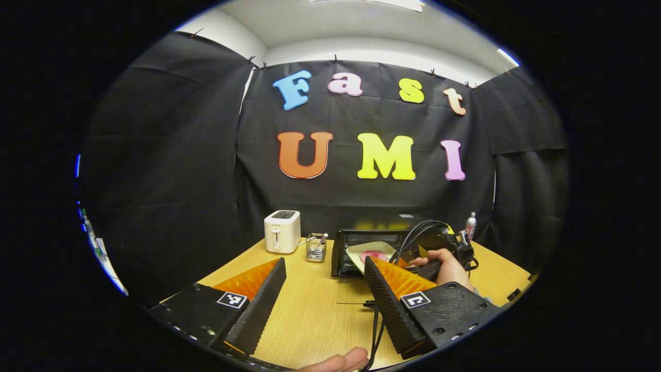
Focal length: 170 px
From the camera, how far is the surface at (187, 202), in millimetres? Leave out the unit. 572
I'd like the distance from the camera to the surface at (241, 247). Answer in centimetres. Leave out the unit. 87.8
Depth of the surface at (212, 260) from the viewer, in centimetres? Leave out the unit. 67.4
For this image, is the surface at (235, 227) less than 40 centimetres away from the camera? No
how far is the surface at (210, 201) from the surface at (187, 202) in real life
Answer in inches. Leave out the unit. 5.6
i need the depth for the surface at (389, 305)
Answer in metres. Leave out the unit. 0.069
